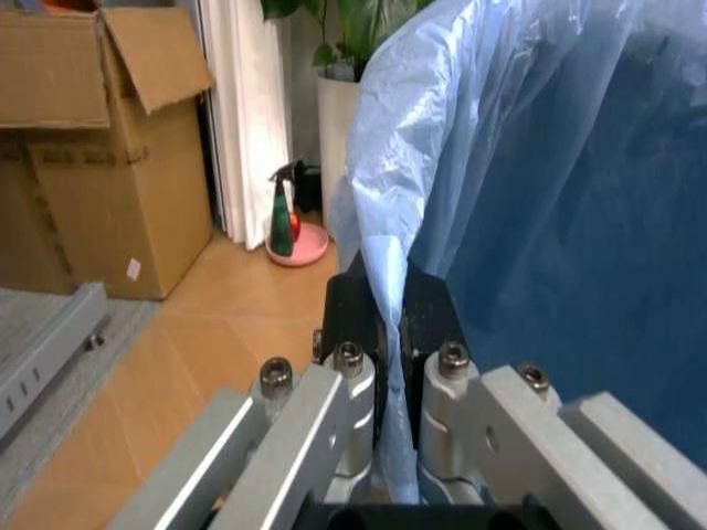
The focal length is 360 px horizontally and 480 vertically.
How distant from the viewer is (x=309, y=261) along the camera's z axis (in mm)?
1162

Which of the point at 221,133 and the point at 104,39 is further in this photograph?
the point at 221,133

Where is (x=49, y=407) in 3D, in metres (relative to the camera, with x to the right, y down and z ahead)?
(-0.636, 0.222, 0.753)

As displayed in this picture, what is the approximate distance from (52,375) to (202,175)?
0.612 meters

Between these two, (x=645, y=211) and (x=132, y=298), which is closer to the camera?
(x=645, y=211)

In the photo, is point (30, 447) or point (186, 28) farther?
point (186, 28)

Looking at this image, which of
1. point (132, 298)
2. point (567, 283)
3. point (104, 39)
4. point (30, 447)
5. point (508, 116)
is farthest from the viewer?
point (132, 298)

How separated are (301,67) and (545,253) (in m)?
1.418

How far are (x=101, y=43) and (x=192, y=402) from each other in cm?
62.3

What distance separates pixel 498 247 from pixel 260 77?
1.054 metres

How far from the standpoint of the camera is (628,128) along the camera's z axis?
16.8 centimetres

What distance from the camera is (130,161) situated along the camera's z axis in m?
0.880

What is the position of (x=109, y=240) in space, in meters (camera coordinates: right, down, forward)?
(-0.648, -0.056, 0.961)

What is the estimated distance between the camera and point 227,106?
111.0cm

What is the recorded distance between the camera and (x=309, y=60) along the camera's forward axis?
1.425 metres

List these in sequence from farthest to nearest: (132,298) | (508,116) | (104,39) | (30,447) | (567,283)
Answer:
(132,298) > (104,39) > (30,447) > (567,283) > (508,116)

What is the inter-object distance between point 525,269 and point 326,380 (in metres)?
0.180

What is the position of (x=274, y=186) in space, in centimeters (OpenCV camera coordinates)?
(-25.8, -20.9, 122.0)

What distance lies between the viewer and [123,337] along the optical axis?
92.0 cm

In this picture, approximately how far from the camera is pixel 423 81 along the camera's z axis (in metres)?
0.106

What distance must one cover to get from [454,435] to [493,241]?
0.147 m

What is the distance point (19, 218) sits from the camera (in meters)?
0.952

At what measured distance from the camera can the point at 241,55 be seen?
1.058 m
